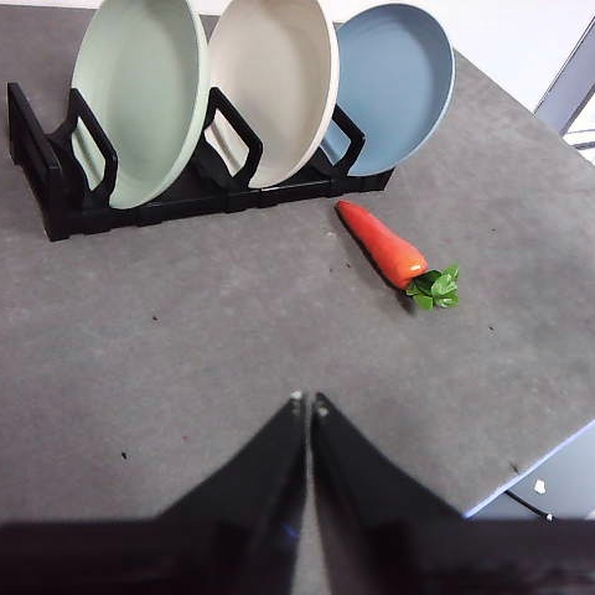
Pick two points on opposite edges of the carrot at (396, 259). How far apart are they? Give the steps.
Physical size ≈ 14.1 cm
Edge pixels: (350, 231), (458, 298)
Apparent size = √((458 - 350)² + (298 - 231)²) = 127 px
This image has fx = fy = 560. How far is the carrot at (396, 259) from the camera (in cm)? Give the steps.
Distance from the camera = focal length · physical size / apparent size = 560 · 14.1 / 127 = 62.2 cm
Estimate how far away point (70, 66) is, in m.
0.668
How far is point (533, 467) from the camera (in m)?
0.494
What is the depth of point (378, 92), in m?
0.671
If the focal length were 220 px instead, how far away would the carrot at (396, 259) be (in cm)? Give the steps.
Distance from the camera = focal length · physical size / apparent size = 220 · 14.1 / 127 = 24.4 cm
